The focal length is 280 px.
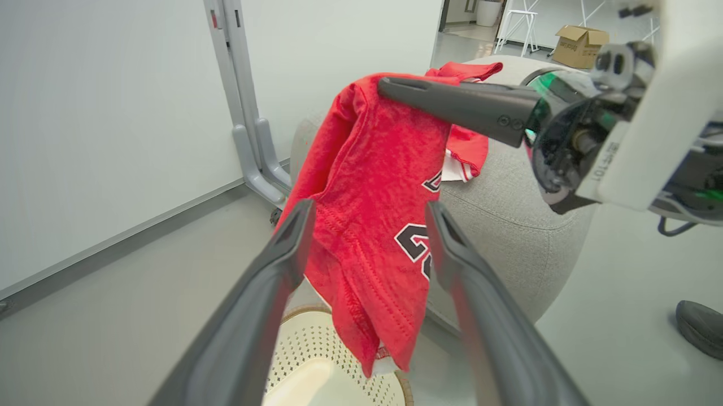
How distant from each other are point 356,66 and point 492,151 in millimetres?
732

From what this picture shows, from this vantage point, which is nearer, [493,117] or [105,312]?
[493,117]

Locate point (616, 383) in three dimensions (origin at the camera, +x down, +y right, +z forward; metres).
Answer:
(0.337, 0.507, 0.518)

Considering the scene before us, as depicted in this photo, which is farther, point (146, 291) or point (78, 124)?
point (146, 291)

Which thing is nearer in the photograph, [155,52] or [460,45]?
[155,52]

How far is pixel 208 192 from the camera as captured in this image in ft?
2.564

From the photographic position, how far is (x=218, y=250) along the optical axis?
0.734m

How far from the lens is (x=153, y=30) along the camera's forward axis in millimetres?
528

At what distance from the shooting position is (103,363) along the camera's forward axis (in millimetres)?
502

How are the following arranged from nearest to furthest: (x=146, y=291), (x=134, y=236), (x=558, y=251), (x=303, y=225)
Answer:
1. (x=303, y=225)
2. (x=558, y=251)
3. (x=146, y=291)
4. (x=134, y=236)

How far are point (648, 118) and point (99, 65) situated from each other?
0.763 m

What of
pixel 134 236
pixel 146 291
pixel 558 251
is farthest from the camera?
pixel 134 236

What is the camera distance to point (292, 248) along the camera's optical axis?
8.7 cm

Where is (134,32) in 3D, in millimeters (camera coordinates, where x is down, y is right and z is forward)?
(-356, -444, 506)

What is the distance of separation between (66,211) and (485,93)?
0.801 m

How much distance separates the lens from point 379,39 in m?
1.008

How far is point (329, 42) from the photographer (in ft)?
2.800

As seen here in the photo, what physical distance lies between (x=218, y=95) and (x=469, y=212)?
2.168ft

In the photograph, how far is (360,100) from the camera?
17.1cm

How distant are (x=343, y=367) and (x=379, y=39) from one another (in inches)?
42.26

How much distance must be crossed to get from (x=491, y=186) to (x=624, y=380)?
0.518 metres

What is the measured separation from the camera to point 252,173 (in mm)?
846

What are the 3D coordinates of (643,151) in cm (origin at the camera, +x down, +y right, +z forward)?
(-2.6, 11.3, 10.5)
